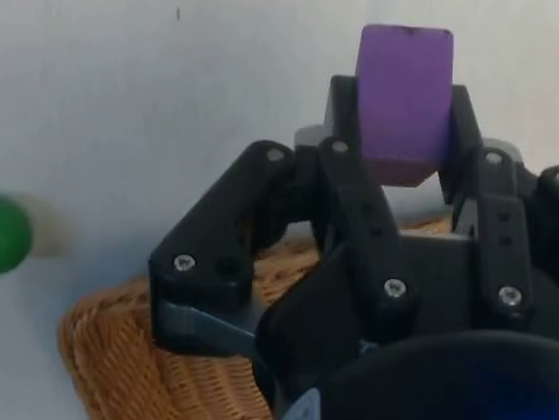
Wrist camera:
Question: Depth to point (x=521, y=28), please. Use cm. Reply in plain English.
Answer: Relative to the camera, point (x=521, y=28) sits at a depth of 39.0 cm.

Question: Depth to the purple block located at (x=403, y=94), please. Use cm. Reply in plain English.
Answer: Relative to the camera, the purple block located at (x=403, y=94) sits at a depth of 20.6 cm.

Question: Depth to point (x=71, y=211), please. Use cm. Reply in plain English.
Answer: Relative to the camera, point (x=71, y=211) sits at a depth of 44.3 cm.

Question: Depth to point (x=194, y=367), please. Use cm. Reply in plain English.
Answer: Relative to the camera, point (x=194, y=367) sits at a depth of 49.8 cm.

Question: Depth to point (x=67, y=262), please. Use cm. Reply in plain English.
Answer: Relative to the camera, point (x=67, y=262) sits at a depth of 46.3 cm.

